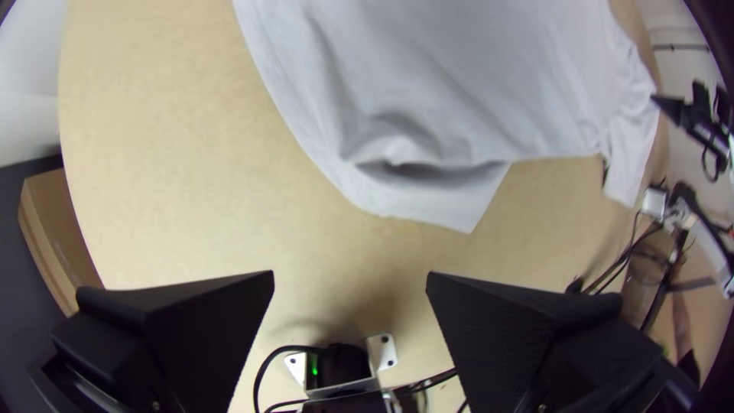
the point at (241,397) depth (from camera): 253 mm
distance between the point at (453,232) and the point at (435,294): 146 mm
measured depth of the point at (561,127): 219 mm
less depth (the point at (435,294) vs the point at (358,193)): the point at (435,294)
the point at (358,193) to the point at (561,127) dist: 248 mm
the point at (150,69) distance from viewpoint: 160 mm
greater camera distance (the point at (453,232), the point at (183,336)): the point at (453,232)
